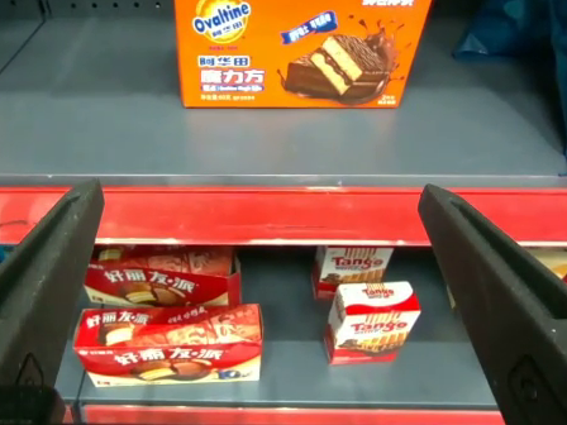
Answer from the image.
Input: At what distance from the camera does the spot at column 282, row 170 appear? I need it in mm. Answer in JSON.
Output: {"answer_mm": 286}
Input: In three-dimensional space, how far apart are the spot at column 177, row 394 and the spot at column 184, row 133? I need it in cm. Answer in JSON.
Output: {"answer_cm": 41.2}
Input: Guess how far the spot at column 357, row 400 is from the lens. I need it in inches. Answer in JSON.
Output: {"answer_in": 23.3}
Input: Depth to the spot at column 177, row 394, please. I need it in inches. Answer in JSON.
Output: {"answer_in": 22.4}
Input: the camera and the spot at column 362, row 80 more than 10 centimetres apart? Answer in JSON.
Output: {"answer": true}
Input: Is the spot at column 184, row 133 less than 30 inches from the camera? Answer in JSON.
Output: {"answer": true}
